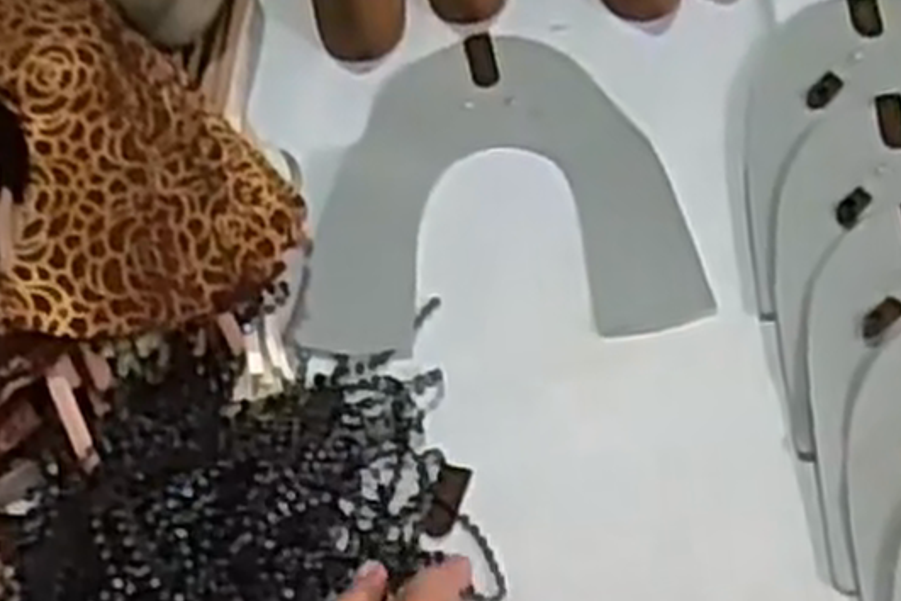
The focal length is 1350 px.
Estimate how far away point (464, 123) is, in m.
0.583
